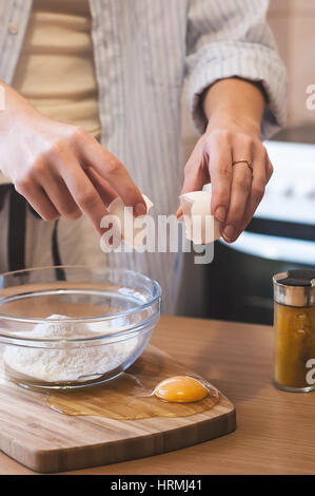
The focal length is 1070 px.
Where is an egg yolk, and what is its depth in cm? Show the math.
Location: (180, 389)
Edge pixels: (154, 389), (208, 392)
Size in the image = sqrt((208 - 154)^2 + (392 - 389)^2) = 54 px
Physical size: about 4.0 cm
Depth = focal length * physical size / size in the image = 1070 * 4.0 / 54 = 79.3 cm
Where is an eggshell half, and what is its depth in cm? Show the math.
Location: (199, 217)
Edge pixels: (193, 191), (205, 244)
Size in the image = sqrt((205 - 193)^2 + (244 - 191)^2) = 54 px
Physical size: about 4.2 cm
Depth = focal length * physical size / size in the image = 1070 * 4.2 / 54 = 83.2 cm
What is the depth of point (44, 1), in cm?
101.2
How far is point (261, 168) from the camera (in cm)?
84.9
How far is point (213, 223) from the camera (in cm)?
82.0
